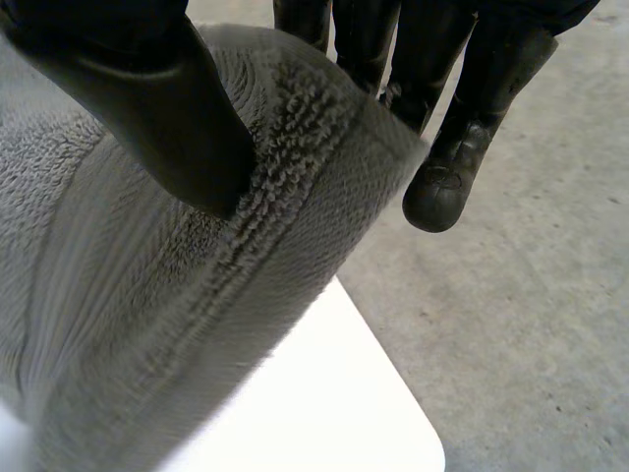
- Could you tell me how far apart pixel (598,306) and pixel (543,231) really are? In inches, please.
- I get 5.3 inches.
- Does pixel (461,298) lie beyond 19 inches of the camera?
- yes
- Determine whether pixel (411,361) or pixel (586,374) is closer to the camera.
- Pixel (586,374) is the nearer one.
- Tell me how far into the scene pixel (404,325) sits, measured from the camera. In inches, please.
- 28.4 inches, roughly.
